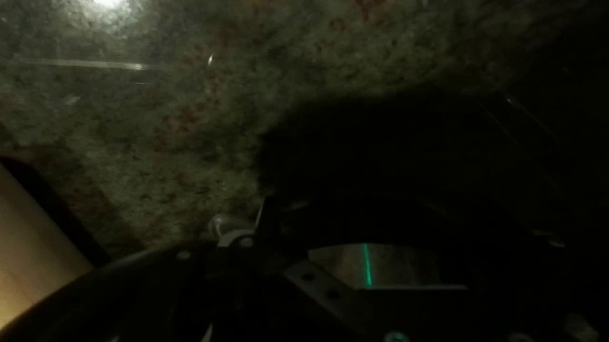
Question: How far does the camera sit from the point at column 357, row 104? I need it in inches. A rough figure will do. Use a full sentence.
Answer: In camera coordinates, the point at column 357, row 104 has a depth of 6 inches.

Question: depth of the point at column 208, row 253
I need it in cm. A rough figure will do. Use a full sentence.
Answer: From the lens, the point at column 208, row 253 is about 11 centimeters away.

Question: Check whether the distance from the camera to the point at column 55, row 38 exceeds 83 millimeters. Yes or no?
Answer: Yes.

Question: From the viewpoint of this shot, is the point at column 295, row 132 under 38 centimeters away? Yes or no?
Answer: Yes.

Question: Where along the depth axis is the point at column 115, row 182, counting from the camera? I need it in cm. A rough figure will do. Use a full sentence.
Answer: The depth of the point at column 115, row 182 is 19 centimeters.

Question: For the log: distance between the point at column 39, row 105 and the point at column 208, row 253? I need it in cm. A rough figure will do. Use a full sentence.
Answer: The direct distance between the point at column 39, row 105 and the point at column 208, row 253 works out to 12 centimeters.

